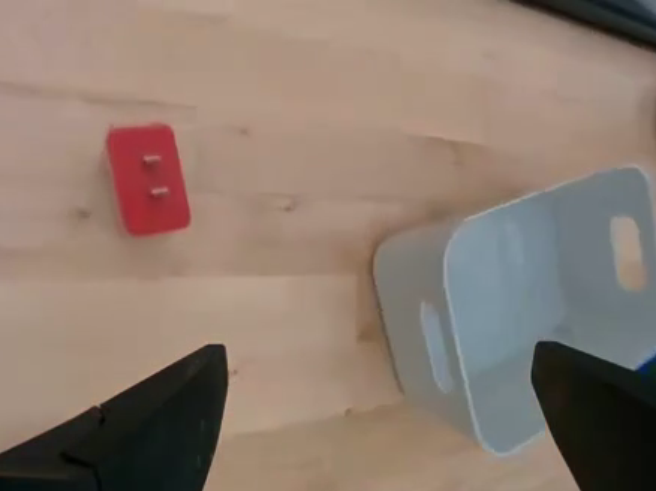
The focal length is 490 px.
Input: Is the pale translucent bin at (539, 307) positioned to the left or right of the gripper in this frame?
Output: right
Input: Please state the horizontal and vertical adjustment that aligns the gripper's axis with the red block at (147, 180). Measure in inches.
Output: 3.4 in left / 0.9 in up
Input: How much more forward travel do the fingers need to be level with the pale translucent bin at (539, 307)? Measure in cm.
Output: 27.3 cm
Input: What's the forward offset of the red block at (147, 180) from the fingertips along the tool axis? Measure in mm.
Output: 103 mm
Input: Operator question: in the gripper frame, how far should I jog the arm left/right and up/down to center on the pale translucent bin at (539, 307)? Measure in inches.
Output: 6.3 in right / 4.2 in down
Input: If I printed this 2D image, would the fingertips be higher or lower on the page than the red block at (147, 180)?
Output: lower
